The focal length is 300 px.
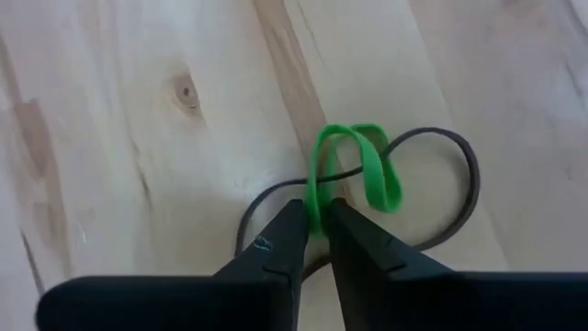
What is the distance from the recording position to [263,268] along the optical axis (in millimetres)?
61

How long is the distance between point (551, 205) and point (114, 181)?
0.547 feet

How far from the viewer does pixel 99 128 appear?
4.81 inches

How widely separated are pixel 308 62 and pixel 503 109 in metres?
0.075

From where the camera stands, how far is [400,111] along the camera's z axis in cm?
11.3

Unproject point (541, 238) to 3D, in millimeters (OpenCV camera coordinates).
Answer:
(90, 26, 107)

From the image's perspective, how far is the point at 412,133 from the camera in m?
0.111

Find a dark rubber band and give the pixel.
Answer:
[450, 197]

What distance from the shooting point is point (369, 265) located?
0.067 m

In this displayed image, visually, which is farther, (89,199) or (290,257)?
(89,199)

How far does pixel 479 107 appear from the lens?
0.111 meters

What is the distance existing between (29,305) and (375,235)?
14.1 centimetres

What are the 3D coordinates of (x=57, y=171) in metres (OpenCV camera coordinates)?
(-0.097, 0.003, 0.123)

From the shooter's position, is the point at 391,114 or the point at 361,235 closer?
the point at 361,235

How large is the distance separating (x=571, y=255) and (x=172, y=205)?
0.149 m

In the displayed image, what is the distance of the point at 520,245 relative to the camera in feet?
0.352

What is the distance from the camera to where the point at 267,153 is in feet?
0.382

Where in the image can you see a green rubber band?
(375, 176)
